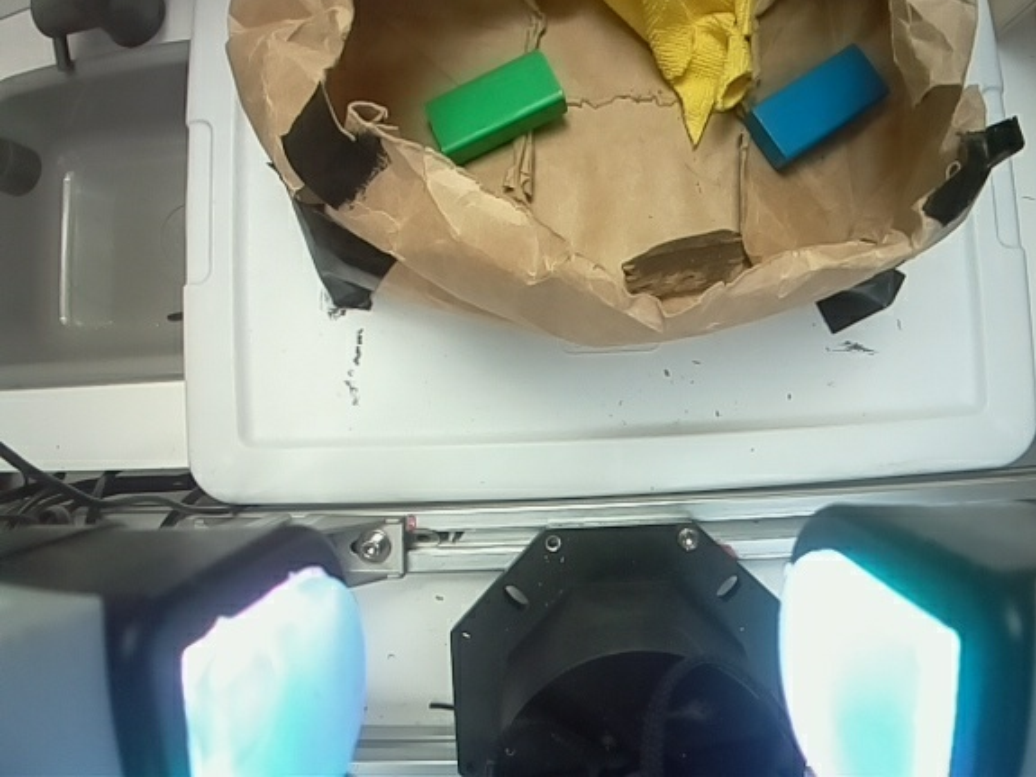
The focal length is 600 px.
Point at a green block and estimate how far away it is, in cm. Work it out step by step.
Location: (494, 105)
Edge pixels: (435, 137), (557, 79)
Span in pixels = √((557 − 435)² + (137 − 79)²) = 135 px
Actual span ≈ 6.1 cm
Distance from the camera = focal length × actual span ÷ span in pixels = 600 × 6.1 ÷ 135 = 27.1 cm
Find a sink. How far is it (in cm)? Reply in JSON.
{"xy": [90, 237], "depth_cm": 32.8}
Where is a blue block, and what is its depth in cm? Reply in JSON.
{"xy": [817, 105], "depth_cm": 26.6}
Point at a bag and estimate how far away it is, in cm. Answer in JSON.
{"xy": [541, 264], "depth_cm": 16.0}
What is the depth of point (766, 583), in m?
0.270
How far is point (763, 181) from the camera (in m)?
0.277
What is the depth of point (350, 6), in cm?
19.1
